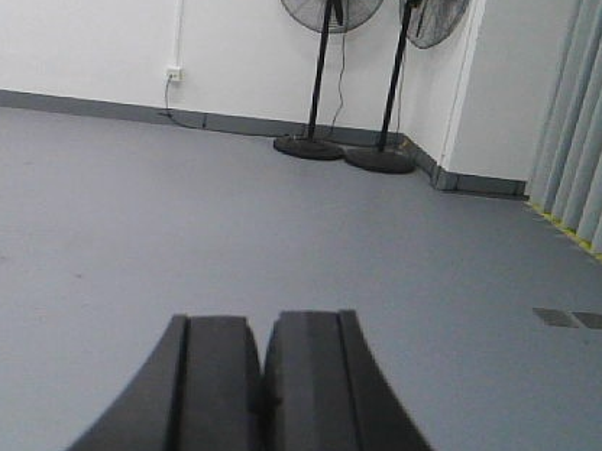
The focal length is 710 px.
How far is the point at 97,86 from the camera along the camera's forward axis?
3.966 metres

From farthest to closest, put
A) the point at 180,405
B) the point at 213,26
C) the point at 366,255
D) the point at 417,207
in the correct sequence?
1. the point at 213,26
2. the point at 417,207
3. the point at 366,255
4. the point at 180,405

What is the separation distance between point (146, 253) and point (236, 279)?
1.091ft

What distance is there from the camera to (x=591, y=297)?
101.87 inches

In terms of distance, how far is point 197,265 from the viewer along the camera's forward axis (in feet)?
7.694

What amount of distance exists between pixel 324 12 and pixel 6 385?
9.092ft

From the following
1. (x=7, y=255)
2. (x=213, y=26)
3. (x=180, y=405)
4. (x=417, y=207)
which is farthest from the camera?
(x=213, y=26)

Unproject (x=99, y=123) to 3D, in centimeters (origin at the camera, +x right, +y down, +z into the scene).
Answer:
(-112.3, -56.7, 389.4)

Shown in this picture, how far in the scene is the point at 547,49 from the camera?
334.4cm

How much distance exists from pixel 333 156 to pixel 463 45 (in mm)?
888

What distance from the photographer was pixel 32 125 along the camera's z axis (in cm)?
367.2

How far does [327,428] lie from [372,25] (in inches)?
159.00

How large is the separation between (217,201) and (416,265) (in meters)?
0.873

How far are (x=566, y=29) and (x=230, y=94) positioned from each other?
70.20 inches

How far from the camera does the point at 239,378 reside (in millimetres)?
113

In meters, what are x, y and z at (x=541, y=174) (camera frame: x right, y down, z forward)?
(1.122, -0.244, 3.406)

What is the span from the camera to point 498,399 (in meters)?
1.862

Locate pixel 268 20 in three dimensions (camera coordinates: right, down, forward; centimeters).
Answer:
(-18.0, -114.5, 392.1)

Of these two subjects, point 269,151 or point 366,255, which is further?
point 269,151

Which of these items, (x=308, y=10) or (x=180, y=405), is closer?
(x=180, y=405)

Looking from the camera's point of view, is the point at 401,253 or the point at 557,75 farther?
the point at 557,75

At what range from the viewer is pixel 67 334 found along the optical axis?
1.830 meters

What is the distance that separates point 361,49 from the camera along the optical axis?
3.995 meters
